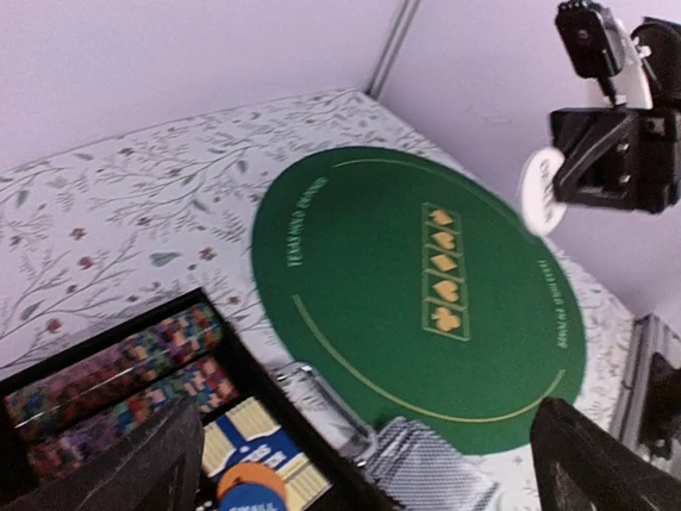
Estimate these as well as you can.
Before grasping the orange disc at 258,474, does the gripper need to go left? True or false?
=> True
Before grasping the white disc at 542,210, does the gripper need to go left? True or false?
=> False
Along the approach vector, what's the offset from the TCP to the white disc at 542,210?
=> 132 mm
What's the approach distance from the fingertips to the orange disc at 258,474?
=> 76 mm
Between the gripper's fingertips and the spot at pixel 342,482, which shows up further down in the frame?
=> The spot at pixel 342,482
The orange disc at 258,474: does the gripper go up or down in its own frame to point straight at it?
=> Down
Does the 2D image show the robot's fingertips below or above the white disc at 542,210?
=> Below
